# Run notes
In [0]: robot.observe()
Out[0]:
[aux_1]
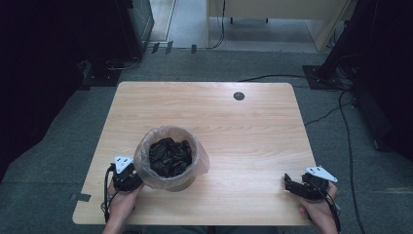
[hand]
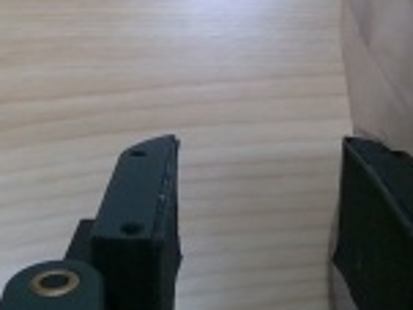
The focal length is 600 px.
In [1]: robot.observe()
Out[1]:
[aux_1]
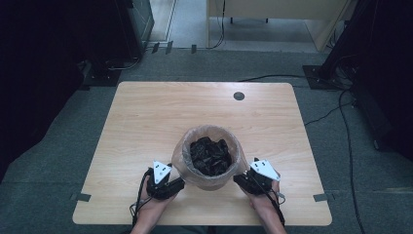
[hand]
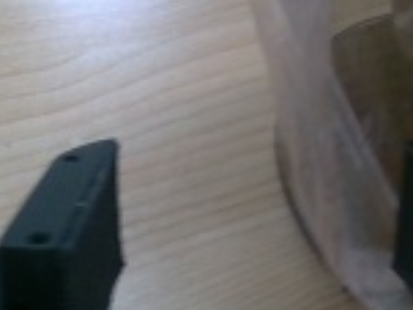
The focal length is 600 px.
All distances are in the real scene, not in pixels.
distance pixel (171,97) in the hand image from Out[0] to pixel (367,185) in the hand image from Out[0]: 3.8 inches.
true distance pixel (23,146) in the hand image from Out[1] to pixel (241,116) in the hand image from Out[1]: 2.6 inches.
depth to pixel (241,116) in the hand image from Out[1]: 7.4 inches.
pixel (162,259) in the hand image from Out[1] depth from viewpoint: 6.2 inches.
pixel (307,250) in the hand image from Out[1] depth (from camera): 6.4 inches.
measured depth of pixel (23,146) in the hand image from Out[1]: 6.8 inches.
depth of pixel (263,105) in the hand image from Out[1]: 7.6 inches.
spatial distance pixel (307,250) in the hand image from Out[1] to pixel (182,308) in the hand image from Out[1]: 1.5 inches.
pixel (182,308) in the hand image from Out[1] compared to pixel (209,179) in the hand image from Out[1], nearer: Pixel (182,308) in the hand image from Out[1].
